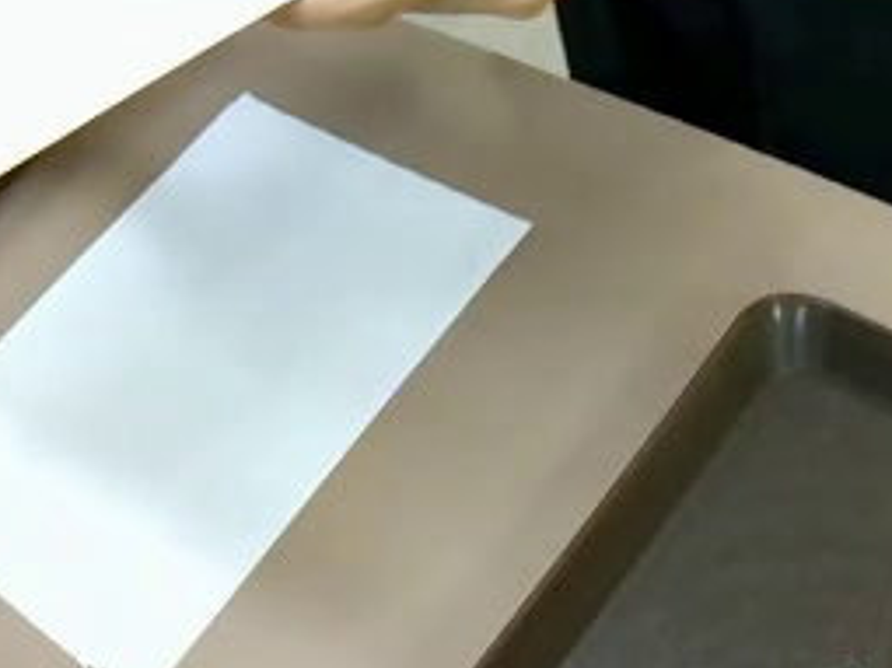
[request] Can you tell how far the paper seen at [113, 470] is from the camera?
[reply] 58.7cm
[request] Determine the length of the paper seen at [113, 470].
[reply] 29.4cm
